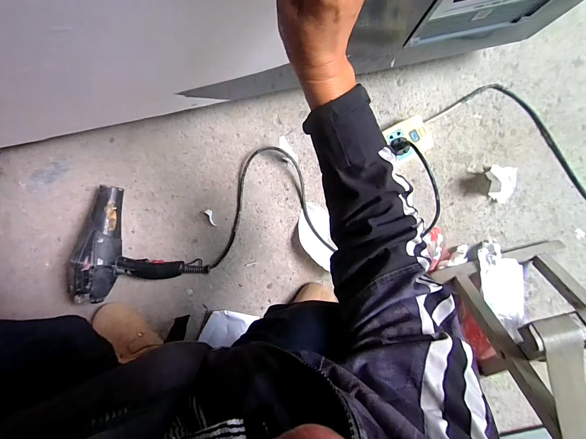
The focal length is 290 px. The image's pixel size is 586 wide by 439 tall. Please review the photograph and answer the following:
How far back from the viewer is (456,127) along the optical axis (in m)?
0.621

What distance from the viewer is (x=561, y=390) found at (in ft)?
1.173

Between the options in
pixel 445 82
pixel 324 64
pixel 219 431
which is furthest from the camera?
pixel 445 82

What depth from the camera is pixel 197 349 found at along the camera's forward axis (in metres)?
0.273

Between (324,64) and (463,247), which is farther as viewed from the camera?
(463,247)

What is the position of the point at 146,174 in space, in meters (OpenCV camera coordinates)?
(-0.312, -0.096, 0.626)

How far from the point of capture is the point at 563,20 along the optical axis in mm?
594

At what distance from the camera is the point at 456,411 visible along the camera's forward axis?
0.190 meters

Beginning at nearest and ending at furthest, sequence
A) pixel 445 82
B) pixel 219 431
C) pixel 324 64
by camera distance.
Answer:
1. pixel 219 431
2. pixel 324 64
3. pixel 445 82

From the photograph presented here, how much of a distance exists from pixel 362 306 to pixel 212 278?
461mm

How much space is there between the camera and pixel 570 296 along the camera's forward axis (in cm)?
54.4

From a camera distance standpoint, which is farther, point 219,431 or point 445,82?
point 445,82

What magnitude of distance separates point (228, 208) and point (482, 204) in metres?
0.549

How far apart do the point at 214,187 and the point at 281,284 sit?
0.258 m

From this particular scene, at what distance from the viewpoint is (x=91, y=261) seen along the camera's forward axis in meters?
0.561

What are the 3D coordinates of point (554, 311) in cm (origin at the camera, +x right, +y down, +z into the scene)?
(56.5, 20.0, 63.4)

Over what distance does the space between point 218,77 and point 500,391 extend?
861mm

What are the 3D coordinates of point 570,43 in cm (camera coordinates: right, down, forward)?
(57.1, -36.2, 60.3)

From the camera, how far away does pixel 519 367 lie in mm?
467

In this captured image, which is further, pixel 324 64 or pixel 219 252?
pixel 219 252

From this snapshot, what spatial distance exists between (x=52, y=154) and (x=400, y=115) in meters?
0.744

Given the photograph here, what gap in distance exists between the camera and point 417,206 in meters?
0.648

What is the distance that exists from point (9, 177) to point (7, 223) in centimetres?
10.4
